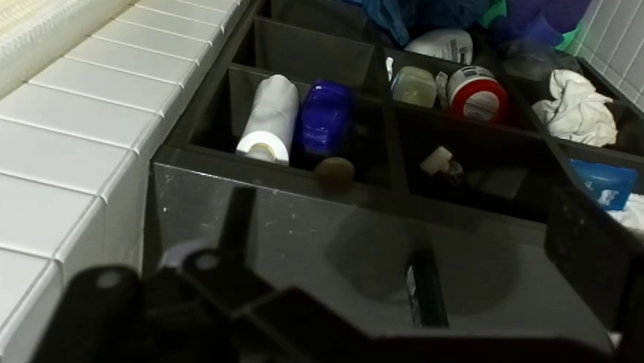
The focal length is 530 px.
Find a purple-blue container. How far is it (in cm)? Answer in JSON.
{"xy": [324, 112], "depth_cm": 78.1}
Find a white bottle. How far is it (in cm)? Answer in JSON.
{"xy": [263, 145], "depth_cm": 63.3}
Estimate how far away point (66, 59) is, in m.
0.621
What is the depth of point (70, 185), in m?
0.428
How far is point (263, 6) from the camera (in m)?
1.152
